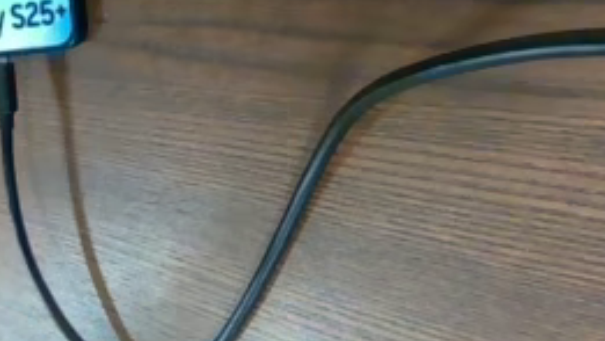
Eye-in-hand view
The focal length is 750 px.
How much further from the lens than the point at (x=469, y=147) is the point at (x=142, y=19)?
About 2.0 inches
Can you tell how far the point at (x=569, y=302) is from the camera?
About 7.1 inches
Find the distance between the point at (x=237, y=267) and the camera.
About 9.2 inches
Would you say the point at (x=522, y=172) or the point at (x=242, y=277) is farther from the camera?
The point at (x=242, y=277)
